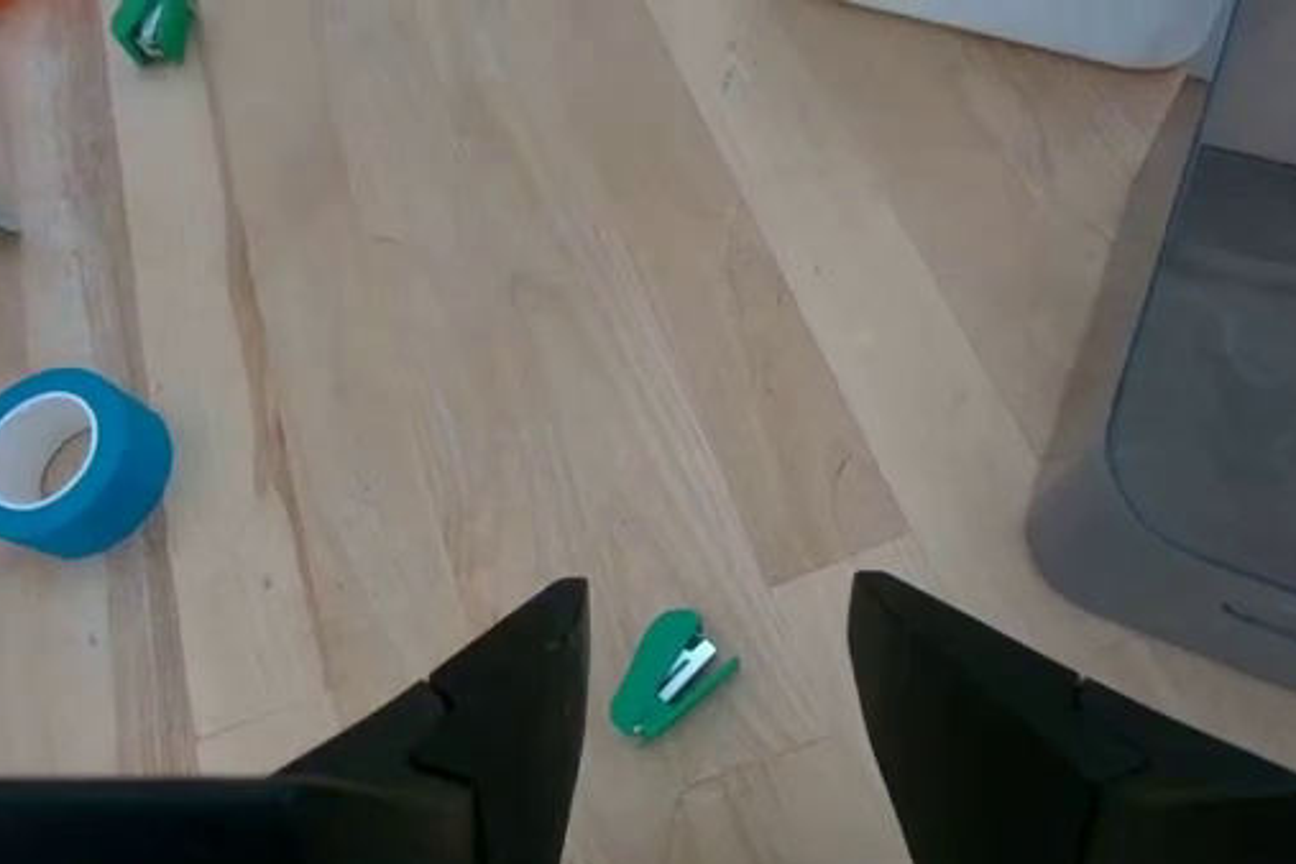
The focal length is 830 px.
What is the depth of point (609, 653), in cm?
25.7
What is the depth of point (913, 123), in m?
0.313
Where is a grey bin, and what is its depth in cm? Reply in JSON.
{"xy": [1238, 525], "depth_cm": 24.6}
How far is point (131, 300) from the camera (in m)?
0.326
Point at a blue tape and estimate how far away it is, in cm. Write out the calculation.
Pixel: (75, 522)
Edges: (24, 545), (105, 382)
Apparent span = sqrt((105 - 24)**2 + (545 - 382)**2) = 182 px
Physical span ~ 5.9 cm
Distance = focal length * physical span / apparent span = 830 * 5.9 / 182 = 26.9 cm
